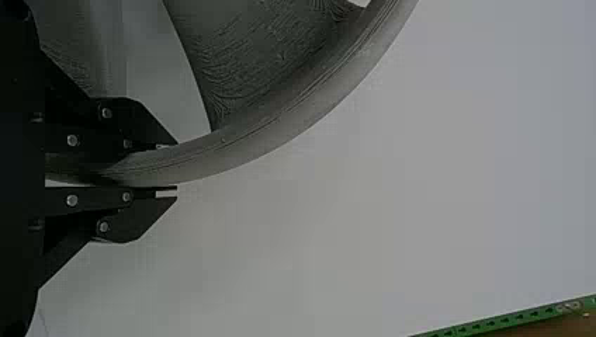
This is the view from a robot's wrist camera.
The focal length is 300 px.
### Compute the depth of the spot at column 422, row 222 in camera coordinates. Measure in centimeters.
around 21.2 cm

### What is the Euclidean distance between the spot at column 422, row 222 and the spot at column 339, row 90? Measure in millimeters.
around 142 mm

